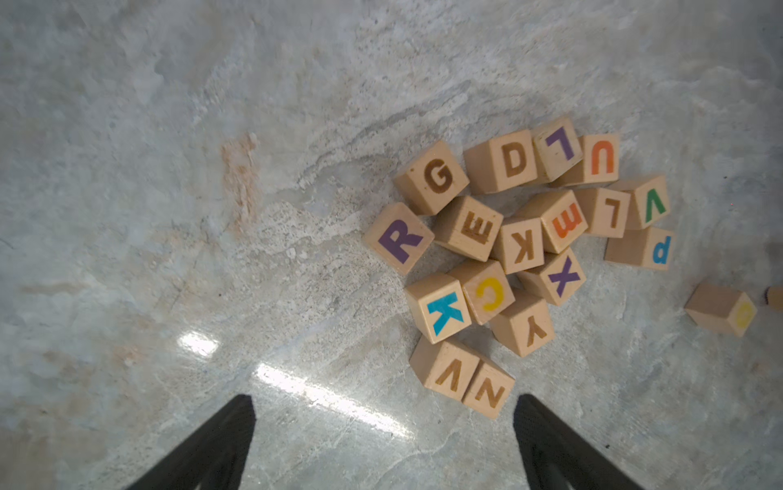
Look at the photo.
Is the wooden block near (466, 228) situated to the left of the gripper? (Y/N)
N.
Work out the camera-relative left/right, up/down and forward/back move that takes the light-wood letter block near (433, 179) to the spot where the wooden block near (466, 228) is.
21 mm to the right, 26 mm down and 8 mm forward.
